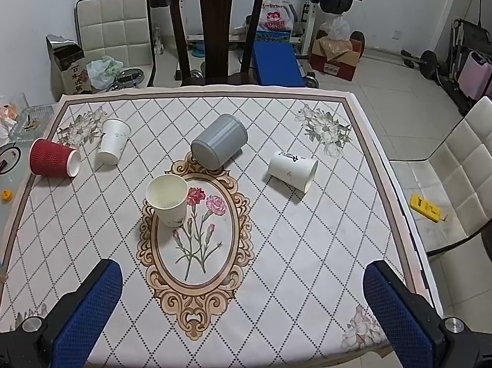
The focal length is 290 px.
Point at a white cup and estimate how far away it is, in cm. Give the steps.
Position in the image: (293, 171)
Edges: (272, 157), (313, 178)
Apparent size = sqrt((313 - 272)^2 + (178 - 157)^2) = 46 px
True size: about 9.4 cm
Depth = focal length * true size / apparent size = 290 * 9.4 / 46 = 59.3 cm
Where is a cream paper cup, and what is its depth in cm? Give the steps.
Position in the image: (168, 199)
Edges: (146, 200), (185, 202)
Apparent size = sqrt((185 - 146)^2 + (202 - 200)^2) = 39 px
True size: about 6.8 cm
Depth = focal length * true size / apparent size = 290 * 6.8 / 39 = 50.6 cm
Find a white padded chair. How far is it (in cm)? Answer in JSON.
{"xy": [476, 175], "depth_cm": 84.9}
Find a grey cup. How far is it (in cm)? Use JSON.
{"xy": [219, 140], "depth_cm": 58.6}
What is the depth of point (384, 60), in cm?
257.0
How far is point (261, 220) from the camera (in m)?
0.564
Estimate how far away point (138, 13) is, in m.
1.227
